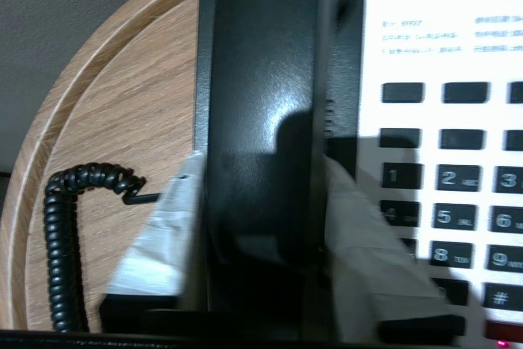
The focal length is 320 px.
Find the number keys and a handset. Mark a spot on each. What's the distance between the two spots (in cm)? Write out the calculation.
Number keys: at (454, 217), depth: about 12.1 cm
Handset: at (264, 107), depth: about 9.2 cm
Difference across the image: about 8.4 cm
Depth difference = 12.1 - 9.2 = 2.9 cm
Total distance = sqrt(difference across the image^2 + depth difference^2) = sqrt(8.4^2 + 2.9^2) = 8.9 cm
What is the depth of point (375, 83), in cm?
12.4
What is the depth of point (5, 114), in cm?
44.2
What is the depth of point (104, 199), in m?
0.201
